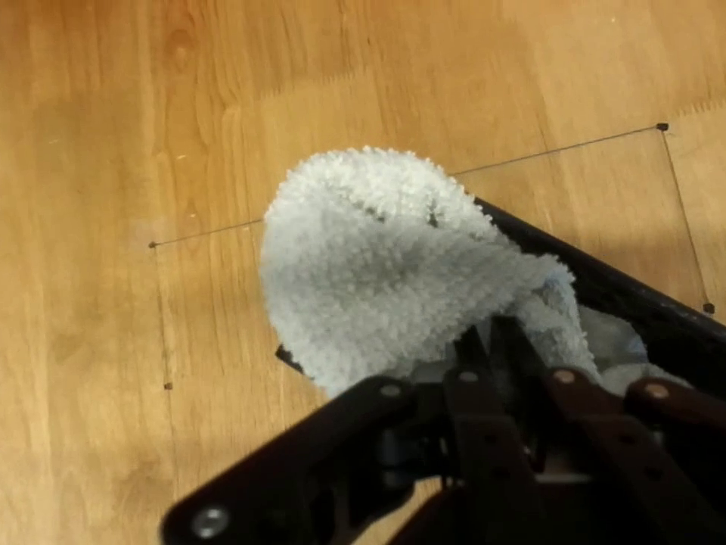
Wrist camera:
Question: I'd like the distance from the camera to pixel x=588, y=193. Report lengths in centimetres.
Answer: ~30.3 centimetres

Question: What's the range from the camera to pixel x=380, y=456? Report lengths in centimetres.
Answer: ~11.6 centimetres

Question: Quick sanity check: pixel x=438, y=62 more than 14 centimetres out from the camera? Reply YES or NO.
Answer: YES

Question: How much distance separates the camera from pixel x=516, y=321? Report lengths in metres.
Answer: ~0.157 metres

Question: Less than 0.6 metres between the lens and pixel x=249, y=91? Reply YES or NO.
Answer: YES

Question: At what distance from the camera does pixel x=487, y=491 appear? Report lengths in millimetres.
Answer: ~82 millimetres

